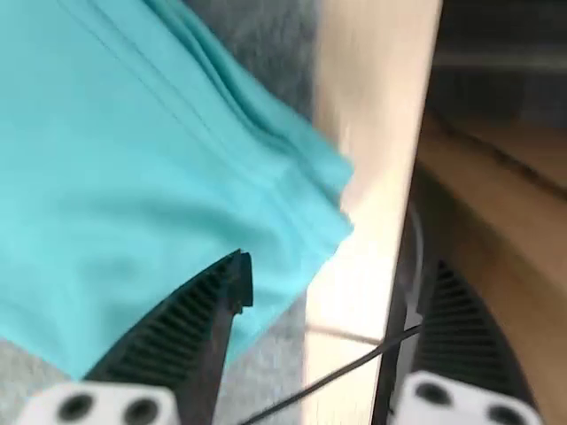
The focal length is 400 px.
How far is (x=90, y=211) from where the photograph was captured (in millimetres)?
166

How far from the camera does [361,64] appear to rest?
15.0cm

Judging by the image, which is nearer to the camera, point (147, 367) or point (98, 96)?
point (147, 367)

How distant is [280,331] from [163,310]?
0.328 feet

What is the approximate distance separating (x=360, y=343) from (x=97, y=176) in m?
0.140

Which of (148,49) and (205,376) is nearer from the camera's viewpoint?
(205,376)

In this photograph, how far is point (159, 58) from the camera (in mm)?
140

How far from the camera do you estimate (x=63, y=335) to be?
19.1 cm

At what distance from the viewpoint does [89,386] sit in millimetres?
76

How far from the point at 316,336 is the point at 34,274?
13.2cm

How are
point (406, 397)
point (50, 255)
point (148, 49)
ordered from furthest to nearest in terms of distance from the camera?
point (50, 255)
point (148, 49)
point (406, 397)

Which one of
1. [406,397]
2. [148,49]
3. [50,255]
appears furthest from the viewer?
[50,255]

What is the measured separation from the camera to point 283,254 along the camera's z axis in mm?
156

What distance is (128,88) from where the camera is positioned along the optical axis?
0.480 feet

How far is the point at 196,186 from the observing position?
0.156 metres

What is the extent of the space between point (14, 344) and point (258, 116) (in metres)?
0.176

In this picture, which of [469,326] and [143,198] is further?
[143,198]

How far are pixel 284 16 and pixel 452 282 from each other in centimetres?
10.5

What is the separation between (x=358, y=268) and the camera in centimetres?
18.5

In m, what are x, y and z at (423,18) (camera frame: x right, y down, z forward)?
(0.051, -0.067, 0.142)

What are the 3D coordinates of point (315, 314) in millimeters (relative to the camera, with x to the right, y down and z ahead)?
(17, 50, 189)

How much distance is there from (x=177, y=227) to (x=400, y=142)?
9.6 centimetres

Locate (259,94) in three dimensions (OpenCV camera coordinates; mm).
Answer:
(-7, -40, 140)
